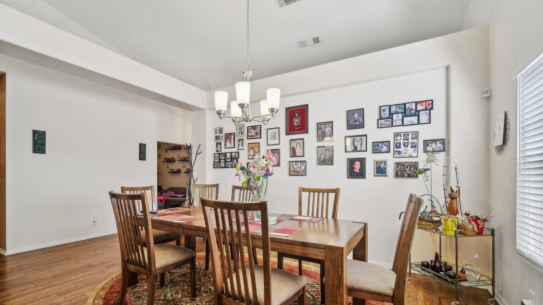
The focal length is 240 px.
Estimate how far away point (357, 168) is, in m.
3.263
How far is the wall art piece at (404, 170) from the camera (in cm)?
298.9
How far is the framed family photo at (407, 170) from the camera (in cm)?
298.9
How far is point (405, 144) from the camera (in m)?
2.970
